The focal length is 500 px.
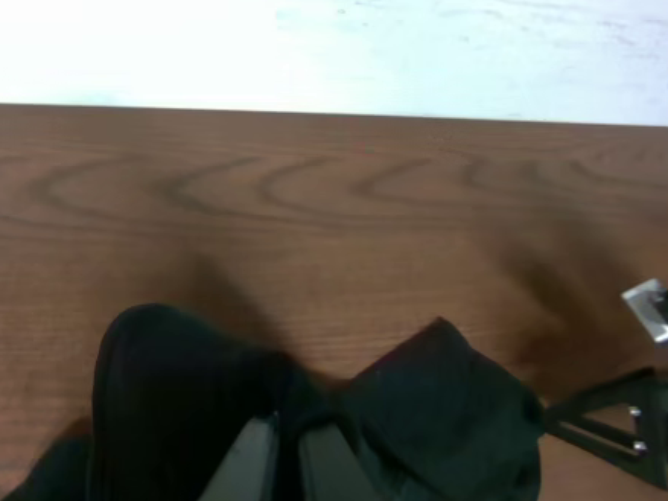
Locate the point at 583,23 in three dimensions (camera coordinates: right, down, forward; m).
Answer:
(0.257, -0.236, 0.538)

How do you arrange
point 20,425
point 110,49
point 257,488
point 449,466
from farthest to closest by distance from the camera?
point 110,49 > point 449,466 > point 20,425 > point 257,488

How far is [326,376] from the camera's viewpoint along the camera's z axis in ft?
1.348

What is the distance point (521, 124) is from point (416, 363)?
1.265 ft

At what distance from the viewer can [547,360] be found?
48.8cm

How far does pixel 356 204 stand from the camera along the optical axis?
512 millimetres

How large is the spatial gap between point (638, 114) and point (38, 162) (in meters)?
0.745

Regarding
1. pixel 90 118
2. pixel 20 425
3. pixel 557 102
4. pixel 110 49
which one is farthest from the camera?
pixel 557 102

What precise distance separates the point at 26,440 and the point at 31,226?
175 mm

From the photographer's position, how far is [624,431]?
39.5 centimetres

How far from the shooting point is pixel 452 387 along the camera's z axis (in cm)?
42.0

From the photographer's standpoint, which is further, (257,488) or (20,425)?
(20,425)

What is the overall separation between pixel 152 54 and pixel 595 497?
544 mm

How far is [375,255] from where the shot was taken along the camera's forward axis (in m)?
0.487

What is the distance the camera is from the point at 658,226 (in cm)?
63.7

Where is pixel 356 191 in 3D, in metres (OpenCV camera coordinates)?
(0.022, -0.062, 0.520)

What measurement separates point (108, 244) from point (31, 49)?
185 millimetres

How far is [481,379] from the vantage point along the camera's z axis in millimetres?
433

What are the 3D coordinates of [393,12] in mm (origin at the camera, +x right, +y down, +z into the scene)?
(54, -222, 467)

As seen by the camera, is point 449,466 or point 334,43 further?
point 334,43

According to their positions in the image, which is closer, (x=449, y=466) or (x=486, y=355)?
(x=449, y=466)

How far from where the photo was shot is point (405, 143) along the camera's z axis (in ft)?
1.893

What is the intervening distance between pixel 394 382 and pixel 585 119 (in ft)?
1.590
